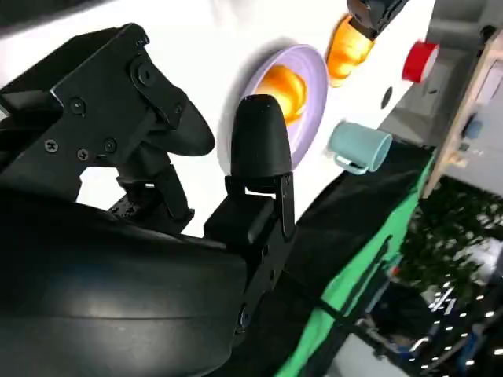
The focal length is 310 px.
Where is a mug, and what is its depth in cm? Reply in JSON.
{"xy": [364, 145], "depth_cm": 56.2}
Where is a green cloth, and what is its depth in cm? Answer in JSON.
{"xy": [335, 294], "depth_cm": 88.3}
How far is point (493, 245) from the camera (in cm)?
407.8
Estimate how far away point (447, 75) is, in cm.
171.9
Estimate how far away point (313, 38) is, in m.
0.405
